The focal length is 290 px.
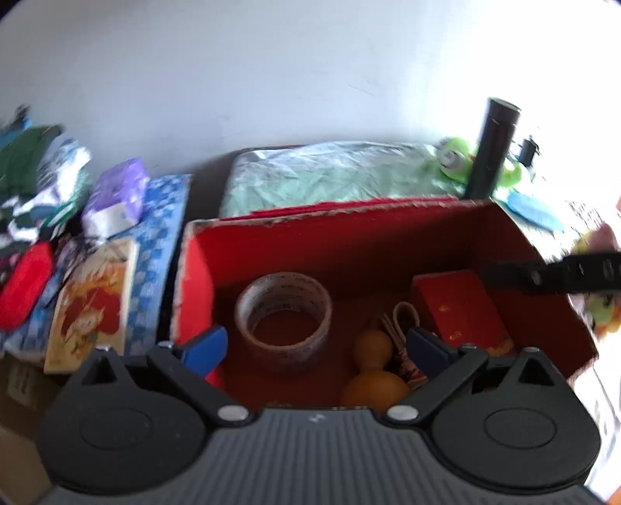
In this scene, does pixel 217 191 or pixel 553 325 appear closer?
pixel 553 325

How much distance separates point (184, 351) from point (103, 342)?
0.899ft

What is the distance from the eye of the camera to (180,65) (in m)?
0.432

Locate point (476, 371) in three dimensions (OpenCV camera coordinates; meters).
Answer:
(0.049, 0.036, 0.077)

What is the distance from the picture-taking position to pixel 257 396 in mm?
242

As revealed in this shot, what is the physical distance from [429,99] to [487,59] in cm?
19.4

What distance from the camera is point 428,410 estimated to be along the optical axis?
0.061m

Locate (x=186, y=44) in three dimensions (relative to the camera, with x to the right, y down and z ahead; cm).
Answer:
(-26.1, -41.8, 40.2)

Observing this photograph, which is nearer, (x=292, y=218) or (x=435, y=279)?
(x=292, y=218)

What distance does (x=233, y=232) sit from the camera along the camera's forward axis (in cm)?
22.3

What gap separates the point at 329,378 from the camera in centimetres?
25.8

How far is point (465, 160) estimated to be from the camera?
18.24 inches

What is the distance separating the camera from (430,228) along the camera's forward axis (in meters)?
0.264

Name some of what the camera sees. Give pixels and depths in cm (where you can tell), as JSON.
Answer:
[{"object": "torn red cardboard box", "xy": [388, 233], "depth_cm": 25.9}, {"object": "clear tape roll", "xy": [283, 321]}]

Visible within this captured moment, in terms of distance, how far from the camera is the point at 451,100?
0.552m

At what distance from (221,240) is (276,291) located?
82 mm

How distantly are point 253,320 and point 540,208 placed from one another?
558 mm

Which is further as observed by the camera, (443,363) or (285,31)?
(285,31)
